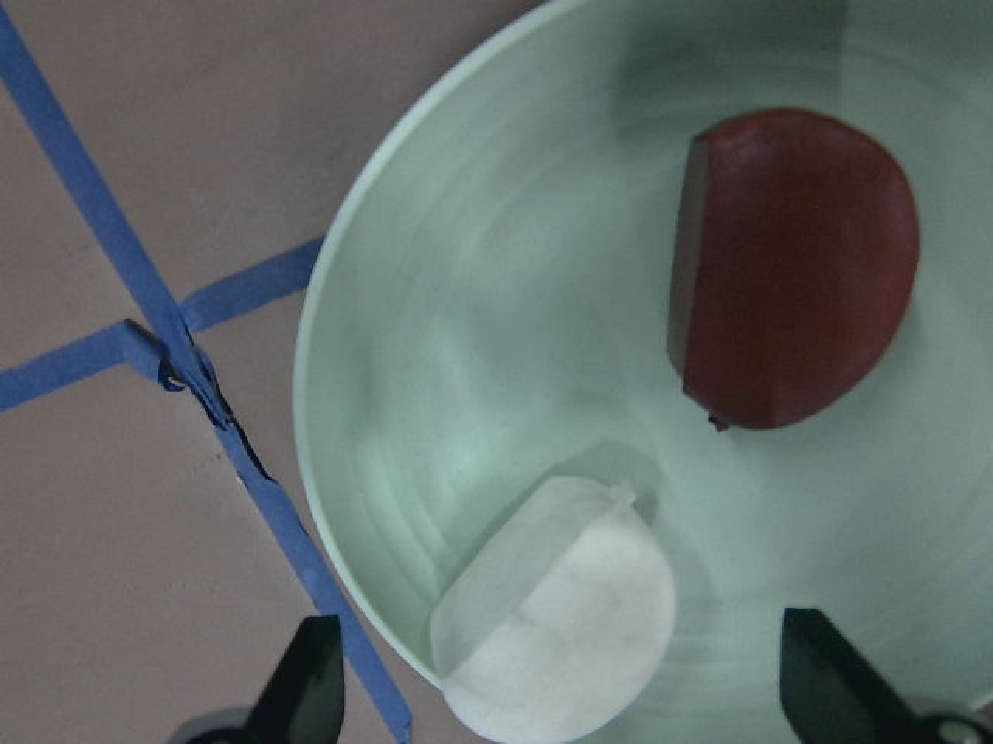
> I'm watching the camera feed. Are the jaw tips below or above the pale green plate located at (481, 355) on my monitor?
below
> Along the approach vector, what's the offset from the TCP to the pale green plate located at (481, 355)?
2.5cm
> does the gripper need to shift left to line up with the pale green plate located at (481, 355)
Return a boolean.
true
